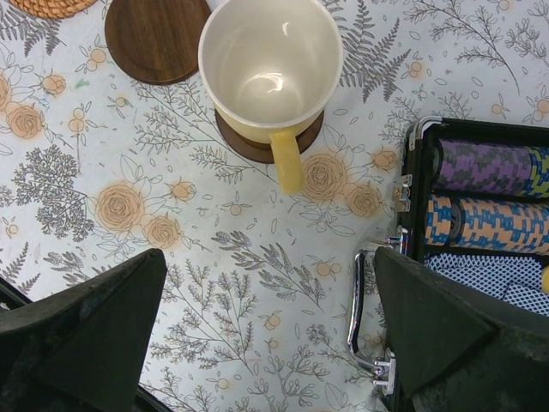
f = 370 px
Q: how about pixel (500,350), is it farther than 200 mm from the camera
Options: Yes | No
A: No
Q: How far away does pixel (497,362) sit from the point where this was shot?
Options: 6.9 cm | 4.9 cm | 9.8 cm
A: 6.9 cm
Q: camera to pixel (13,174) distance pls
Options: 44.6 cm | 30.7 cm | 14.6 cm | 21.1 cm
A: 30.7 cm
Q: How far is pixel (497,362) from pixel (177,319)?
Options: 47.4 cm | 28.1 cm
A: 28.1 cm
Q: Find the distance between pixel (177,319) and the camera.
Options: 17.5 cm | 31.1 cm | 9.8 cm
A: 31.1 cm
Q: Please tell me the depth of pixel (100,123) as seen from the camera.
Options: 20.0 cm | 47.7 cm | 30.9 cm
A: 30.9 cm
